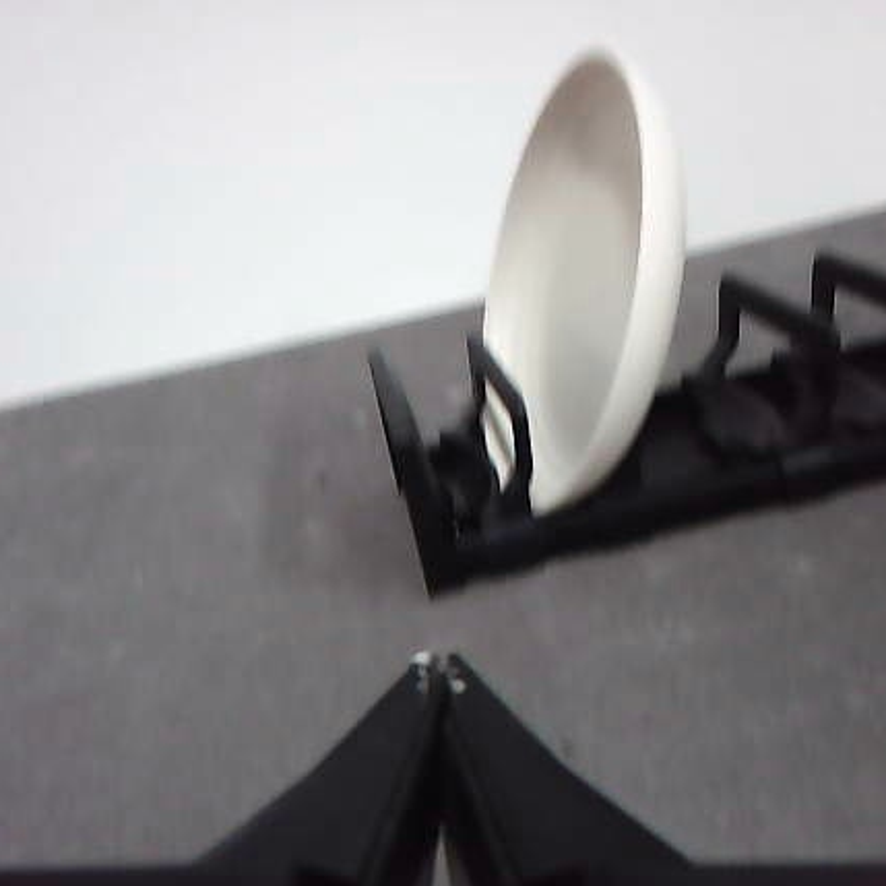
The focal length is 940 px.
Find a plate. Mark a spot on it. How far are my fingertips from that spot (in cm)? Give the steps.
Where the fingertips would meet: pixel (438, 686), depth: about 13.3 cm
Plate: pixel (591, 242), depth: about 43.7 cm
Ahead = object depth - fingertip depth = 43.7 - 13.3 = 30.4 cm
Right of the fingertips: about 7.1 cm
Down from the fingertips: about -14.6 cm
Total distance = sqrt(ahead^2 + right^2 + down^2) = sqrt(30.4^2 + 7.1^2 + (-14.6)^2) = 34.5 cm
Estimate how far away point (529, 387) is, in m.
0.470
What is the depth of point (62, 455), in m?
0.632
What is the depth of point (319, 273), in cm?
75.8
